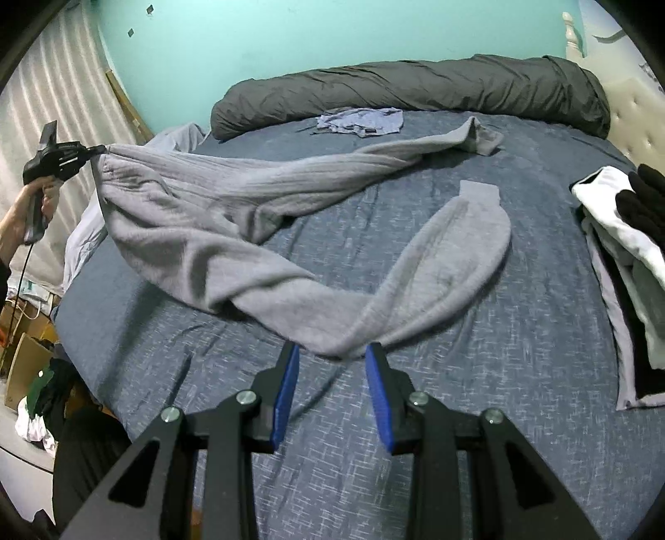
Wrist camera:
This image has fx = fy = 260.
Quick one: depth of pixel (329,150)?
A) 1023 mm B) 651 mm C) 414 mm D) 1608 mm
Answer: B) 651 mm
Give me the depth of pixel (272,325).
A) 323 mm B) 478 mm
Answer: A) 323 mm
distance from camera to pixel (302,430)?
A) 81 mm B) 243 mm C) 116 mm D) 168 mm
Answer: B) 243 mm
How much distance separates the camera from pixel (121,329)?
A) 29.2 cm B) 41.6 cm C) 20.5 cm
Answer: B) 41.6 cm
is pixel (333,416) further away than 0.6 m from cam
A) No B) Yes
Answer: A) No
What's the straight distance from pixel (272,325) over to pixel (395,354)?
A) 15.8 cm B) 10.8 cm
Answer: A) 15.8 cm
